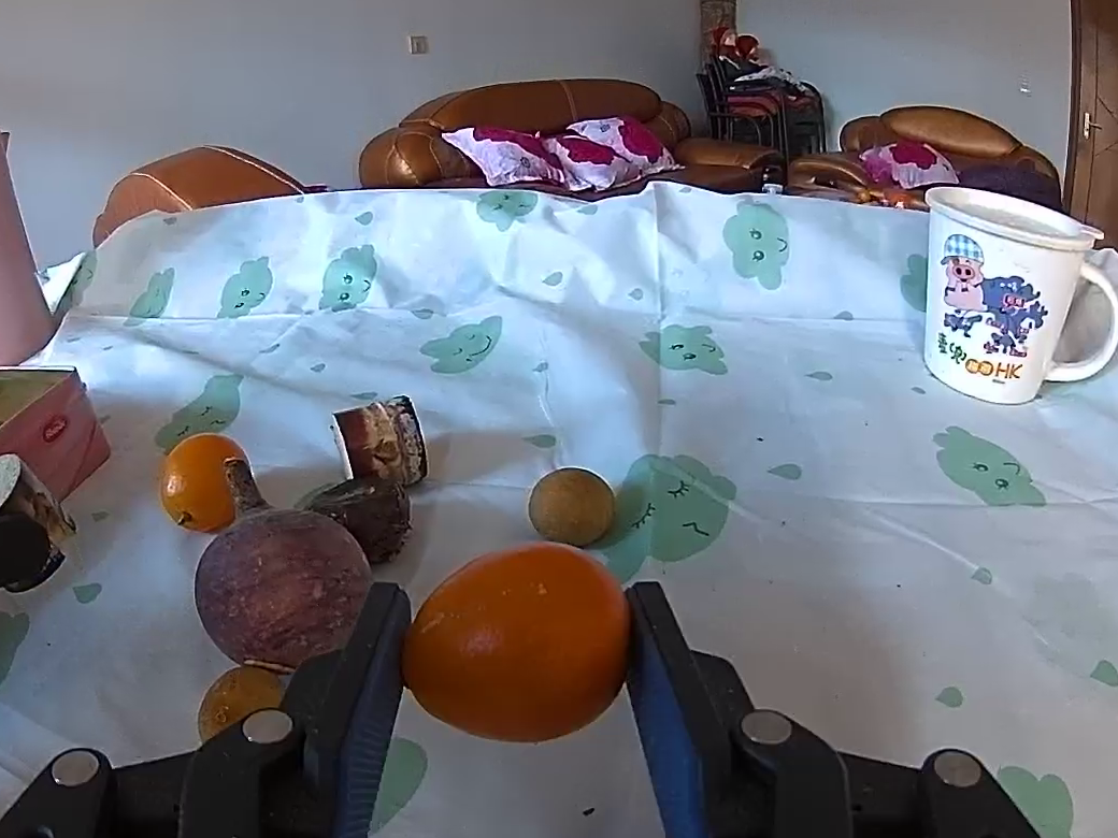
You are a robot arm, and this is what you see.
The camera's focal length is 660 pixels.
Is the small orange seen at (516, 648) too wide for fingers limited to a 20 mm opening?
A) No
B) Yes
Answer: B
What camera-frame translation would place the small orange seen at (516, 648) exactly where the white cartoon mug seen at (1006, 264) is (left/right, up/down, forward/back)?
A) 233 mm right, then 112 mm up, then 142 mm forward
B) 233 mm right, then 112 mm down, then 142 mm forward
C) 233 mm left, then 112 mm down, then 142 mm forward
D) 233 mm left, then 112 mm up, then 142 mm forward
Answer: A
